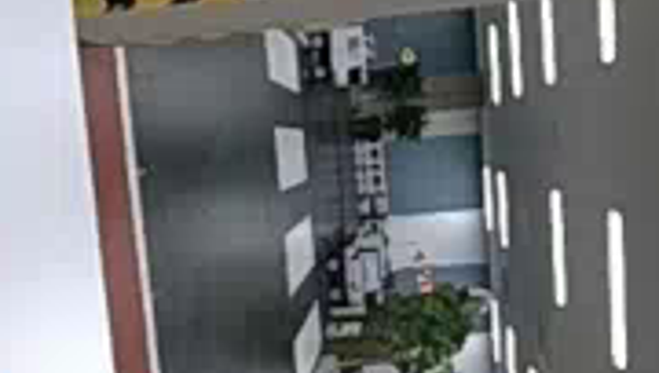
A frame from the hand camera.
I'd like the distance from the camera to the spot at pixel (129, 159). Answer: Around 3.09m.
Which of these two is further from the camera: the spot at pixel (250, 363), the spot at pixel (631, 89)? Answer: The spot at pixel (631, 89).
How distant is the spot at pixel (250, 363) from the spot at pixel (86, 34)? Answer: Around 2.92m.
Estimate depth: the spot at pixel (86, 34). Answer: Around 2.59m.
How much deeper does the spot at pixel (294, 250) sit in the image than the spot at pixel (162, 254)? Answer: Around 3.77m.
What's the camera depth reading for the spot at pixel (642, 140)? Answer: Around 5.72m.
